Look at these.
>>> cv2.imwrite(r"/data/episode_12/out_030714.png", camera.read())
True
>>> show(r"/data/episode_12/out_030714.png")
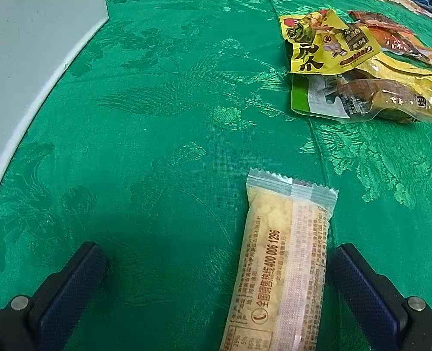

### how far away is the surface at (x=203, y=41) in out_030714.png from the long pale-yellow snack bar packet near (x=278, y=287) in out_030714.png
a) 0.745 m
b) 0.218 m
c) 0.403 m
b) 0.218 m

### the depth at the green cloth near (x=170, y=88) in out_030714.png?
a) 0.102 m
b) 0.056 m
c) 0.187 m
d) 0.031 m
c) 0.187 m

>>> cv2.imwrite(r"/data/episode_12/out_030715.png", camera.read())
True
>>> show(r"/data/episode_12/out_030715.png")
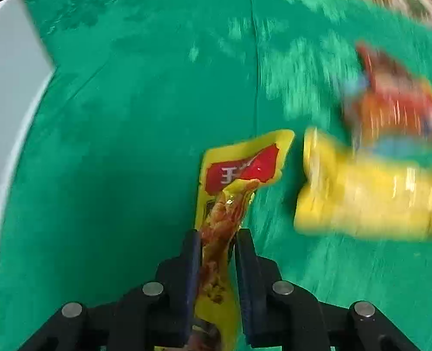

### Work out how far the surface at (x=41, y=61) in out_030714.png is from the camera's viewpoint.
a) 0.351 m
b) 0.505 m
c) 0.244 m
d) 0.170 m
d) 0.170 m

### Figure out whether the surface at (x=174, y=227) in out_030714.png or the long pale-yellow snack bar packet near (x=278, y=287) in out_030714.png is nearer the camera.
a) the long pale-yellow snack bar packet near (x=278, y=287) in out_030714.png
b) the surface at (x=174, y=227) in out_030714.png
a) the long pale-yellow snack bar packet near (x=278, y=287) in out_030714.png

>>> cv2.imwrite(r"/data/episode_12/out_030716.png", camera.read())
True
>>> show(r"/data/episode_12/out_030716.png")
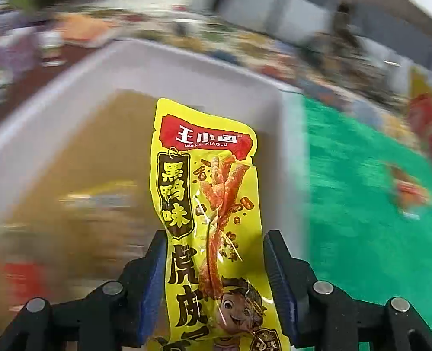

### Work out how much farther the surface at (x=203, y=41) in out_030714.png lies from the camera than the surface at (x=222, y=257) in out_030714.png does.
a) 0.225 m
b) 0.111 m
b) 0.111 m

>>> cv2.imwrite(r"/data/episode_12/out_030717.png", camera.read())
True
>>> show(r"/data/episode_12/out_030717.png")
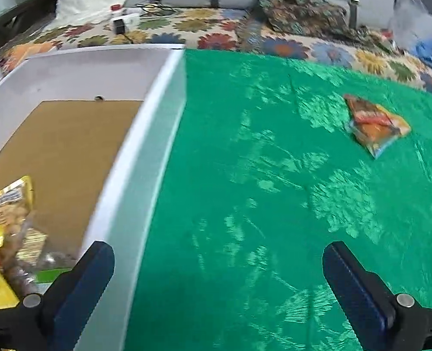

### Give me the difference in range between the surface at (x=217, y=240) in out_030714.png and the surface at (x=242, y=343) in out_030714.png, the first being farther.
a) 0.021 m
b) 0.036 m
b) 0.036 m

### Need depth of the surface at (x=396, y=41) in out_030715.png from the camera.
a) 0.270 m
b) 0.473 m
a) 0.270 m

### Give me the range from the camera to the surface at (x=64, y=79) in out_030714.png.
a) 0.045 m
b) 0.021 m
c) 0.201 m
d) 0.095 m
c) 0.201 m

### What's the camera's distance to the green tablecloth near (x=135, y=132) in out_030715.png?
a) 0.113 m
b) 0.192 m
b) 0.192 m

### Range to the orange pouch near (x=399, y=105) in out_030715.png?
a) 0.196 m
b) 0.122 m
a) 0.196 m

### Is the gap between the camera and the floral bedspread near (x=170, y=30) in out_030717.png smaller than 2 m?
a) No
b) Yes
b) Yes

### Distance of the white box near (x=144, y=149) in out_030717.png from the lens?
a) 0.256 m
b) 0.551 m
a) 0.256 m

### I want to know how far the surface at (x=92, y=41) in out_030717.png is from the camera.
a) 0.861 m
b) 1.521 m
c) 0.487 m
a) 0.861 m

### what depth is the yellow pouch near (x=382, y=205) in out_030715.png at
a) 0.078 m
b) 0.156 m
b) 0.156 m

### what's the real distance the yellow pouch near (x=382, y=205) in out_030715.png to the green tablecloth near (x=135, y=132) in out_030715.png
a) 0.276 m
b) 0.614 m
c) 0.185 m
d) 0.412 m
c) 0.185 m

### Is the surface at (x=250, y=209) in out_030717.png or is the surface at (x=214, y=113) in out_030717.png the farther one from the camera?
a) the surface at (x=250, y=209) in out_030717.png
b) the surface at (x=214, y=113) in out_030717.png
b) the surface at (x=214, y=113) in out_030717.png

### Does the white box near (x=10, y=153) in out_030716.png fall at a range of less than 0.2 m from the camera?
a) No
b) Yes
a) No

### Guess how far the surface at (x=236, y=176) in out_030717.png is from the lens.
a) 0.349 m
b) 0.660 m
a) 0.349 m

